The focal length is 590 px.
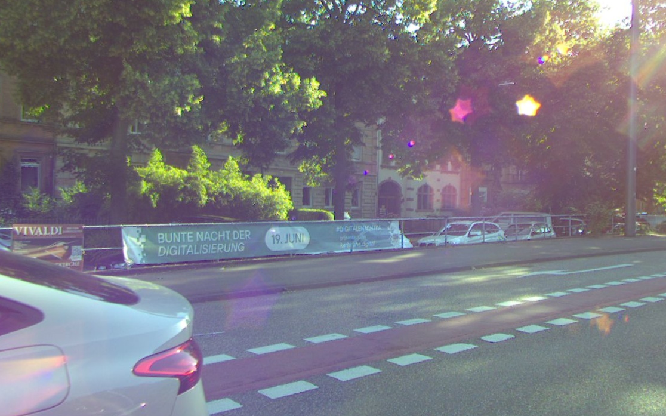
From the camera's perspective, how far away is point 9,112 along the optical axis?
2886 cm

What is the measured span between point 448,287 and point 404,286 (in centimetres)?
76

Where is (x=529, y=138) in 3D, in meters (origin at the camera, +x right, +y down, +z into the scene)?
(10.91, -3.70, 33.21)

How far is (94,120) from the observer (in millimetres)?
19584

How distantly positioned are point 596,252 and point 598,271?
4.85m

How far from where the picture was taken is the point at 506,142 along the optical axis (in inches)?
1235

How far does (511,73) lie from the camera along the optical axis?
3134 cm

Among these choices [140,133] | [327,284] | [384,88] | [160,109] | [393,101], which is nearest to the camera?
[327,284]

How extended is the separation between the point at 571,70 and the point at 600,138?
21.8ft

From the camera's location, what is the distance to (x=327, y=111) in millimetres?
23444

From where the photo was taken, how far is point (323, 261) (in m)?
13.2

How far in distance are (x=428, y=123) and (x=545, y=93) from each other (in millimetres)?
11478

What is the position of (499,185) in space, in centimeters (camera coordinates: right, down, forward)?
(1680, -214, 6023)

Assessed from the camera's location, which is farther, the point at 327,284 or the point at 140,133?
the point at 140,133

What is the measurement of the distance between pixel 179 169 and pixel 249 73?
14110 mm

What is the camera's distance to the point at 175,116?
14.8m

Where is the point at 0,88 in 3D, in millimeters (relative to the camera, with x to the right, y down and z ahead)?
(-16377, -5682, 28530)

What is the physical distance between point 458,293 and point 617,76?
31.6 metres

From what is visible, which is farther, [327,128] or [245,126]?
[327,128]

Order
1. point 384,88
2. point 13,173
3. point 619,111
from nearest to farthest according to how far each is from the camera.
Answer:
point 384,88
point 13,173
point 619,111

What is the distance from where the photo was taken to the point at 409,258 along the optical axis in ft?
46.6

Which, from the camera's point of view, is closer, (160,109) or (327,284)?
(327,284)

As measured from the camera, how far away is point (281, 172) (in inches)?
1603
